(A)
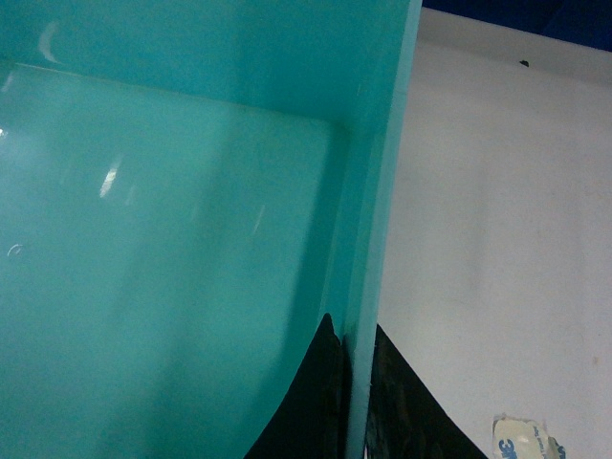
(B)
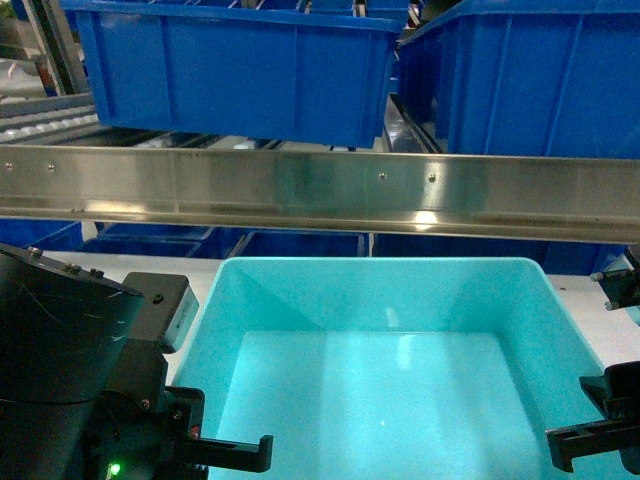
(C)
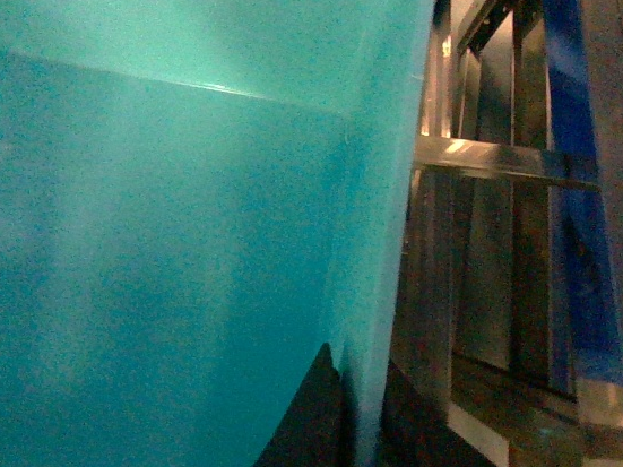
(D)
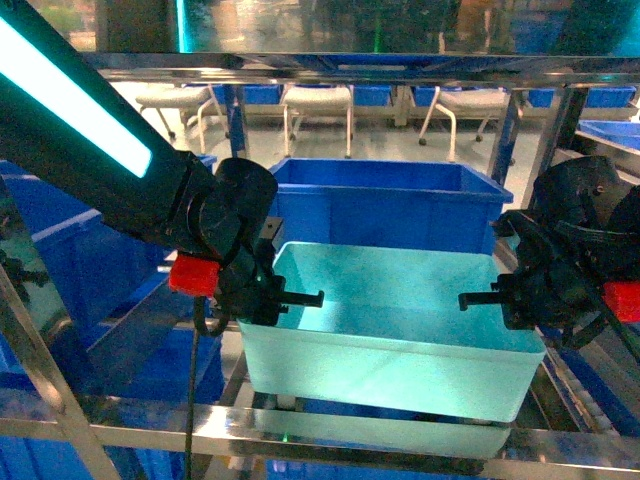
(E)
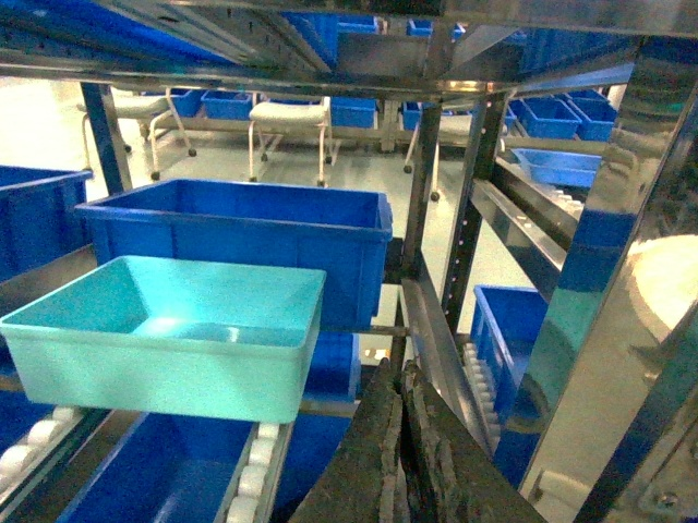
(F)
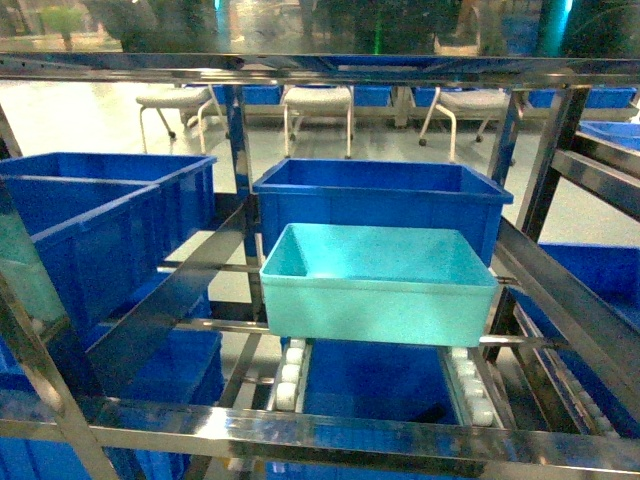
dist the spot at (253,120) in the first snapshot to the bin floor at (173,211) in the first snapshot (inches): 3
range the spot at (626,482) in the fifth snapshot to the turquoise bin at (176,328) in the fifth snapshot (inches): 23
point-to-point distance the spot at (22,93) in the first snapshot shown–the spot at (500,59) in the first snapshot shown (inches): 12
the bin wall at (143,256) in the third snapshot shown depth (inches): 8
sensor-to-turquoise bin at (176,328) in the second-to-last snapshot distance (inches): 26
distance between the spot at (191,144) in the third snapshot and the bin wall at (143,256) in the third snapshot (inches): 2
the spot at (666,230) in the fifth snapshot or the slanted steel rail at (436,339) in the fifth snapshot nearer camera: spot at (666,230) in the fifth snapshot
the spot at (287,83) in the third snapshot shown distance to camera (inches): 8
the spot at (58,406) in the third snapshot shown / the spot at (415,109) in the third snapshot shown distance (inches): 7
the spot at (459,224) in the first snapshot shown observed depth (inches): 8
